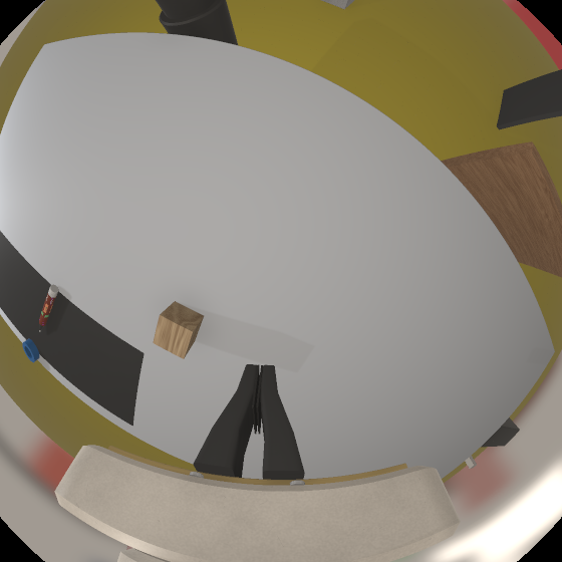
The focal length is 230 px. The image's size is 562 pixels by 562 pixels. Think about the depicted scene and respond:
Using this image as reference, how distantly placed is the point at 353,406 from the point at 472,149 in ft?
4.667

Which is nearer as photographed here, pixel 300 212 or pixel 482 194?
pixel 300 212

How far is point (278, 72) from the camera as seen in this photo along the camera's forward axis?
172 mm

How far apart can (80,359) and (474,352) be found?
2.217 ft

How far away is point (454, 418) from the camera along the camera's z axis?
32.4cm

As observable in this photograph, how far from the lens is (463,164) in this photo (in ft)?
2.042

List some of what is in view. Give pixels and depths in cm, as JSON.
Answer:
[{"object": "marker", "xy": [47, 306], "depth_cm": 23.1}, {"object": "cube", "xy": [178, 329], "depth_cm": 20.9}]

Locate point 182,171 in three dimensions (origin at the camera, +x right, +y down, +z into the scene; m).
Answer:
(-0.102, -0.114, 0.203)

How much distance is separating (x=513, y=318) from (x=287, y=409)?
17.06 inches

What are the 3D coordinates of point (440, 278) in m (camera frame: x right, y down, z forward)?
(0.198, -0.003, 0.236)

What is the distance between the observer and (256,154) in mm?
200

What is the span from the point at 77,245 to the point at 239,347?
0.862 feet

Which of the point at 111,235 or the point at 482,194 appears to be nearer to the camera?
the point at 111,235

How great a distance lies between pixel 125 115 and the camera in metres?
0.178

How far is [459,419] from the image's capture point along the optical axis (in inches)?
12.91

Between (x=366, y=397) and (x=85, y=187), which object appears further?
(x=366, y=397)

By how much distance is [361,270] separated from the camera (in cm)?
23.4

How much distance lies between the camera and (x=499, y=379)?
302 mm
